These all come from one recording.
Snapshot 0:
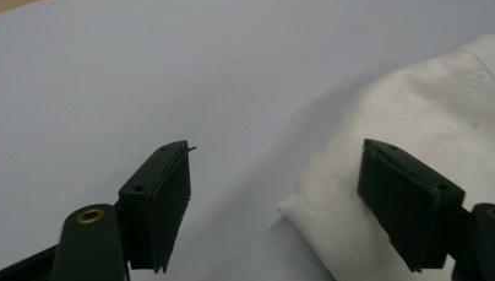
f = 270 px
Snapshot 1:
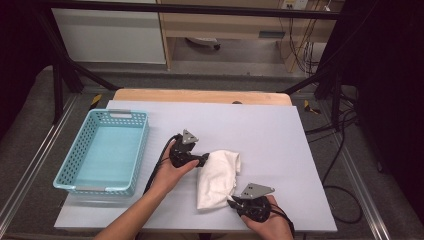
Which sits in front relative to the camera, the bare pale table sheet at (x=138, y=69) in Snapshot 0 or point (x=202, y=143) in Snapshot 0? Point (x=202, y=143) in Snapshot 0.
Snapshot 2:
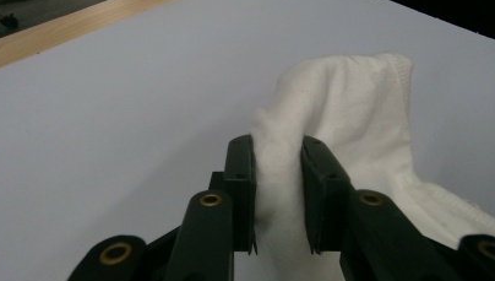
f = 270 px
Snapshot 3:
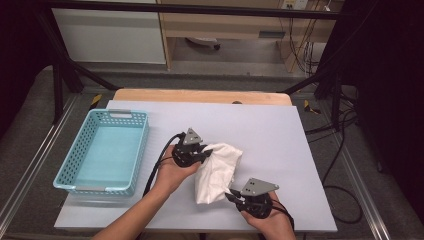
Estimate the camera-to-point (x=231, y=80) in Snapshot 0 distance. Approx. 18.8 cm.
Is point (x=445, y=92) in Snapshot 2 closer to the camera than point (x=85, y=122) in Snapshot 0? No.
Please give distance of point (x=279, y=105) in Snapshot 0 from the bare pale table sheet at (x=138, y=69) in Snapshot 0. Approx. 10.5 cm.
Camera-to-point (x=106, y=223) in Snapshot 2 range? Approx. 17.3 cm.
